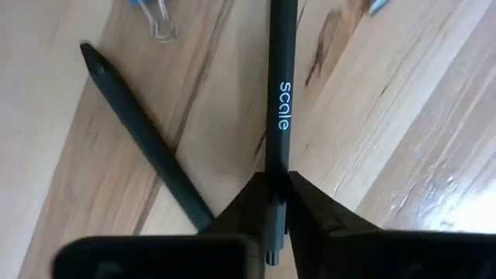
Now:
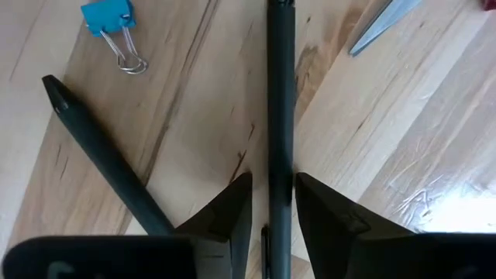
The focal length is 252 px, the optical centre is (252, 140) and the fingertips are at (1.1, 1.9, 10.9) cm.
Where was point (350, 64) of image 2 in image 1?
[372, 27]
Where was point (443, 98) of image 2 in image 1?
[465, 61]
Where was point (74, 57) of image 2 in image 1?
[110, 25]
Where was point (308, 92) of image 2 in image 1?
[332, 58]
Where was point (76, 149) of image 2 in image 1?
[109, 115]
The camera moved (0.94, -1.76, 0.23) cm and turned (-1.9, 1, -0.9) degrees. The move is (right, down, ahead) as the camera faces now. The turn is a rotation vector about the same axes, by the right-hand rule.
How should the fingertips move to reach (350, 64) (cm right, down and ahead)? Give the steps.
Match in image 1: (372, 27)
Lens distortion: small
Corrected for the turn = (372, 27) rotated by (1.9, -1, 0.9) degrees = (370, 20)
Parallax in y = 20 - 64 = -44 px
Pixels from centre = 20 - 140 = -120 px
Depth = (focal length * move down - pixels from centre * move ahead) / parallax = (252 * (-1.76) - (-120) * 0.23) / (-44) = (-443.52 - (-27.6)) / (-44) = -415.92 / (-44) = 9.5 cm
Right of the camera = (x - centre x) * depth / focal length = (350 - 252) * 9.5 / 252 = 3.7 cm
Down from the camera = (y - centre y) * depth / focal length = (64 - 140) * 9.5 / 252 = -2.9 cm
From the fingertips = (right, down, depth) - fingertips = (3.7, -2.9, 9.5) - (1.1, 1.9, 10.9) = (2.6, -4.8, -1.4) cm
Would the fingertips close on that exact spot? no
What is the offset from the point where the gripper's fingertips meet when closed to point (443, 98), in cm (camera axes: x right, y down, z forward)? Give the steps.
Match in image 1: (465, 61)
Lens distortion: small
Corrected for the turn = (465, 61) rotated by (1.9, -1, 0.9) degrees = (461, 56)
Parallax in y = 56 - 98 = -42 px
Pixels from centre = 56 - 140 = -84 px
Depth = (focal length * move down - pixels from centre * move ahead) / parallax = (252 * (-1.76) - (-84) * 0.23) / (-42) = (-443.52 - (-19.32)) / (-42) = -424.2 / (-42) = 10.1 cm
Right of the camera = (x - centre x) * depth / focal length = (443 - 252) * 10.1 / 252 = 7.7 cm
Down from the camera = (y - centre y) * depth / focal length = (98 - 140) * 10.1 / 252 = -1.7 cm
From the fingertips = (right, down, depth) - fingertips = (7.7, -1.7, 10.1) - (1.1, 1.9, 10.9) = (6.6, -3.6, -0.8) cm
Would the fingertips close on that exact spot? no
